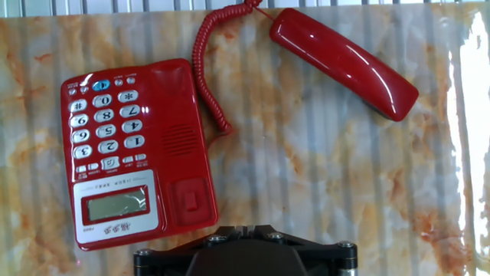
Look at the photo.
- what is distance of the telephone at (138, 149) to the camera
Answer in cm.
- Around 40.2 centimeters.
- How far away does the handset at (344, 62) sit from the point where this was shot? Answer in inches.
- The camera is 15.8 inches from the handset at (344, 62).
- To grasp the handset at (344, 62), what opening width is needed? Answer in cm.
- About 4.6 centimeters.
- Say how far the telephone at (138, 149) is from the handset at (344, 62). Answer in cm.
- About 26.0 centimeters.
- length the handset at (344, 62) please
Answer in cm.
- That's around 19.3 centimeters.
